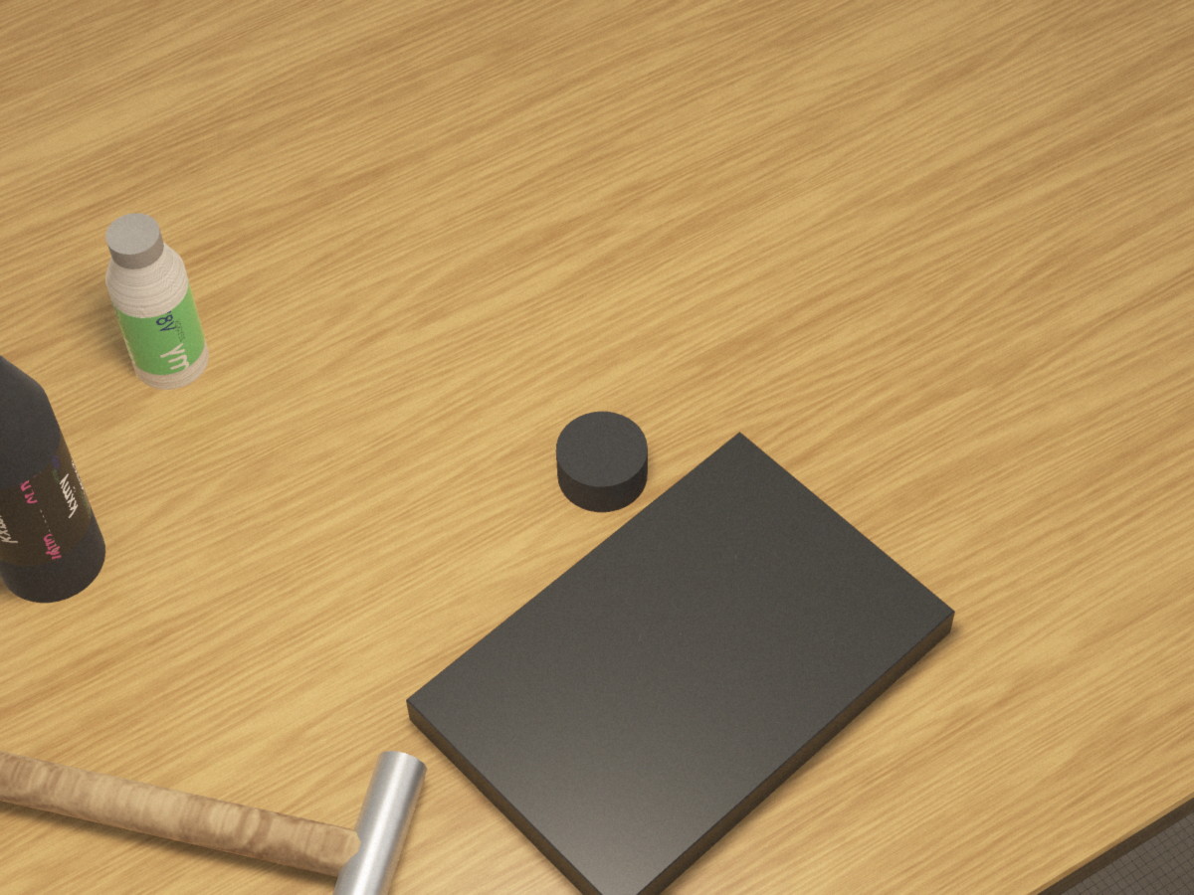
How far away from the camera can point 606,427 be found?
1218 millimetres

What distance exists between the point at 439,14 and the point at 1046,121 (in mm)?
412

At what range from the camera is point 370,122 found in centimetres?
139.1

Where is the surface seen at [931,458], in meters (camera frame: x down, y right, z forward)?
(0.007, 0.194, 1.234)

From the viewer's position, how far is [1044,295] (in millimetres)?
1300

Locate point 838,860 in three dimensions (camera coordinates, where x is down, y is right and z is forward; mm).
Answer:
(212, 124, 1095)

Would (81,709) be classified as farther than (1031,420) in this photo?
No

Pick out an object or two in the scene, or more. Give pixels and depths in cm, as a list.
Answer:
- box [679,672]: 113.0 cm
- bottle [154,304]: 120.7 cm

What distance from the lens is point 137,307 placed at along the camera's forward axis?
1.207 metres

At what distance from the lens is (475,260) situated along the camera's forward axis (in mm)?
1324

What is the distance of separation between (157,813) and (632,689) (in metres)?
0.253

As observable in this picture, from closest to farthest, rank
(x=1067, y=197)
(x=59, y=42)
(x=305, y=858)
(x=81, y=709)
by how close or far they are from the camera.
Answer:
(x=305, y=858), (x=81, y=709), (x=1067, y=197), (x=59, y=42)

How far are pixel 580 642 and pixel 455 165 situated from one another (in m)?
0.375

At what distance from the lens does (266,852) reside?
42.63 inches

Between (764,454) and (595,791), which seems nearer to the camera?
(595,791)

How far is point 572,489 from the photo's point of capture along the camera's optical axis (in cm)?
120.9

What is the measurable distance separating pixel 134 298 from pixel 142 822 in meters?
0.299

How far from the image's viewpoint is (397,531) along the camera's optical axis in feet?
3.979
